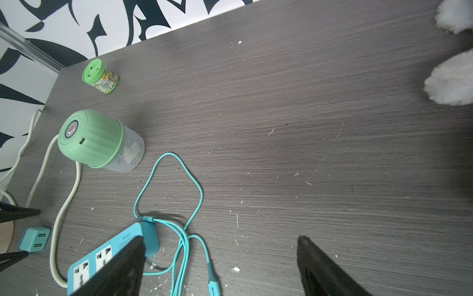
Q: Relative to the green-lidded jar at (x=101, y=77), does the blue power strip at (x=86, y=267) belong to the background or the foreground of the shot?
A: the foreground
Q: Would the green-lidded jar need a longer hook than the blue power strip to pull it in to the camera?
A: yes
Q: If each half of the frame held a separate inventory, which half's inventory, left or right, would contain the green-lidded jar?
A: left
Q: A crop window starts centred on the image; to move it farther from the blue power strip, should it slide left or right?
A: right
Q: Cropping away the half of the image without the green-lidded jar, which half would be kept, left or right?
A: left
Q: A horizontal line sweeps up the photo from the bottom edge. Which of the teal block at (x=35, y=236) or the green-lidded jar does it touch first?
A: the teal block
